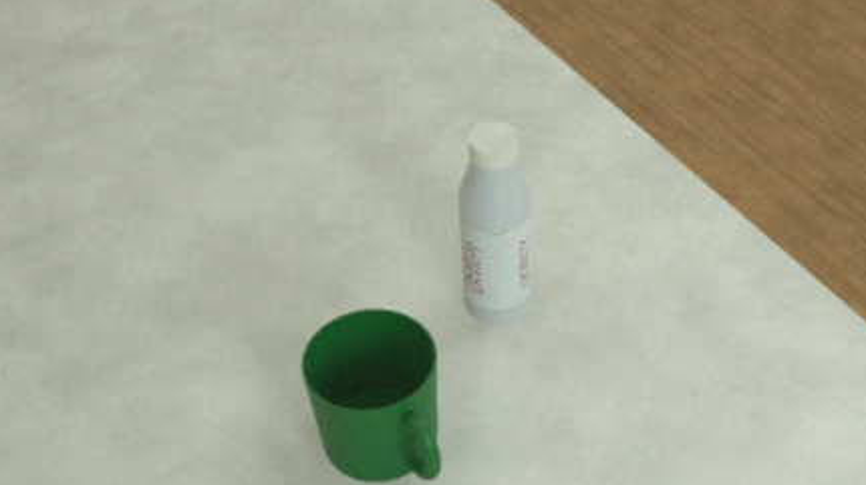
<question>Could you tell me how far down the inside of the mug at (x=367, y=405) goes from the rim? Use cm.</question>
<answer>7.0 centimeters.</answer>
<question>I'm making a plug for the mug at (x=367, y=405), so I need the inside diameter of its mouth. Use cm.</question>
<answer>7.5 centimeters.</answer>
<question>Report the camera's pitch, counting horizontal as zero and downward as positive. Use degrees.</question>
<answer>44°.</answer>
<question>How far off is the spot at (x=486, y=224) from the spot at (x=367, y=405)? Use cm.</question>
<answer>13.7 centimeters.</answer>
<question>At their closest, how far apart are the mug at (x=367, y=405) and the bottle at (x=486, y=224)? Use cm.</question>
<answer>7.2 centimeters.</answer>
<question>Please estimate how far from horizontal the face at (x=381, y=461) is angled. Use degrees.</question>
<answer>87°.</answer>
